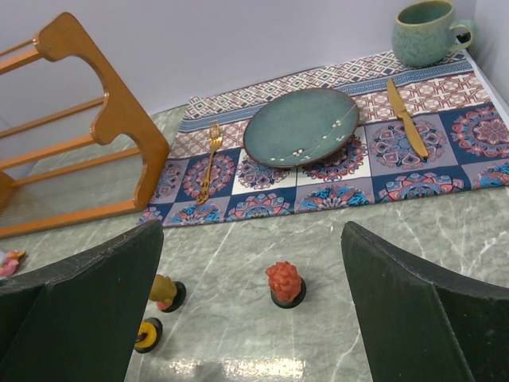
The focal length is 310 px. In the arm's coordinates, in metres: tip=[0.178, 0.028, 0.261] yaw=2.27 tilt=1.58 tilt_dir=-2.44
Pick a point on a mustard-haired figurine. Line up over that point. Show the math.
Mustard-haired figurine: pixel (169, 294)
Where the gripper would land: (342, 355)
Offset right in the picture: about -0.218 m
Offset up in the picture: about 0.084 m
Picture right, in the arm's axes = (cos(yaw), sin(yaw)) = (cos(2.27), sin(2.27)) = (-0.644, 0.765)
Picture up, in the arm's axes = (-sin(yaw), cos(yaw)) = (-0.765, -0.644)
Move = offset right * picture right + offset up * picture up = -0.218 * (-0.644, 0.765) + 0.084 * (-0.765, -0.644) = (0.076, -0.221) m
Goal = tip + move = (0.178, 0.028) + (0.076, -0.221) = (0.254, -0.193) m
Distance to move = sqrt(0.076^2 + (-0.221)^2) = 0.234 m
Lined up already (within 0.02 m)? 0.234 >= 0.02, so no
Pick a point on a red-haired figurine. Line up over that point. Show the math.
Red-haired figurine: pixel (287, 286)
Where the gripper would land: (342, 355)
Offset right in the picture: about -0.044 m
Offset up in the picture: about 0.064 m
Picture right, in the arm's axes = (cos(yaw), sin(yaw)) = (cos(2.27), sin(2.27)) = (-0.644, 0.765)
Picture up, in the arm's axes = (-sin(yaw), cos(yaw)) = (-0.765, -0.644)
Move = offset right * picture right + offset up * picture up = -0.044 * (-0.644, 0.765) + 0.064 * (-0.765, -0.644) = (-0.021, -0.075) m
Goal = tip + move = (0.178, 0.028) + (-0.021, -0.075) = (0.157, -0.047) m
Distance to move = sqrt((-0.021)^2 + (-0.075)^2) = 0.078 m
Lined up already (within 0.02 m)? 0.078 >= 0.02, so no
